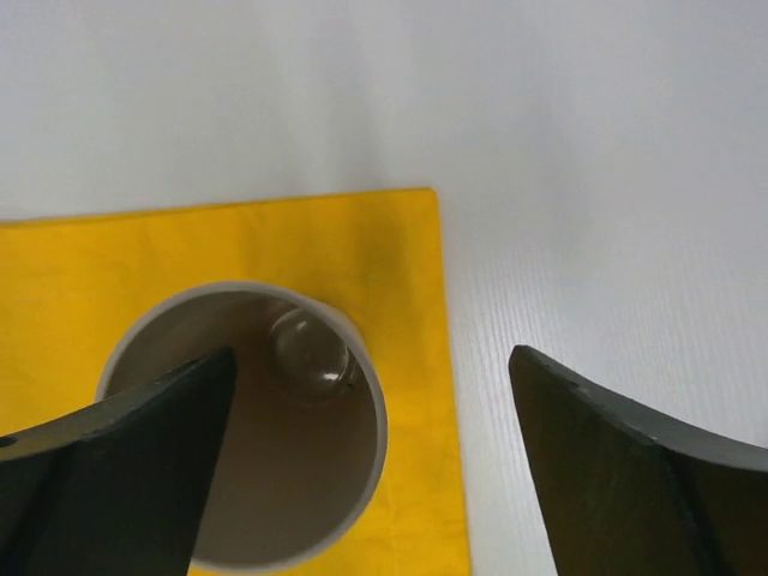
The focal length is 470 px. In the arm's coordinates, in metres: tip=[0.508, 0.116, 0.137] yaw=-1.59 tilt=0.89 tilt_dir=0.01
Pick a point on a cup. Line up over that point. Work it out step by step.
Cup: at (300, 465)
Where the gripper would land: (382, 333)
Gap right in the picture: about -0.031 m
Gap up in the picture: about -0.050 m
Picture right, in the arm's axes = (cos(yaw), sin(yaw)) = (cos(-1.59), sin(-1.59)) = (-0.019, -1.000)
Picture up, in the arm's axes = (-sin(yaw), cos(yaw)) = (1.000, -0.019)
Move = gap right * picture right + gap up * picture up = -0.031 * (-0.019, -1.000) + (-0.050) * (1.000, -0.019) = (-0.049, 0.032) m
Goal = tip + move = (0.508, 0.116) + (-0.049, 0.032) = (0.459, 0.148) m
Length of the move = sqrt((-0.049)^2 + 0.032^2) = 0.059 m
Lined up to begin with (within 0.02 m)? 0.059 >= 0.02, so no
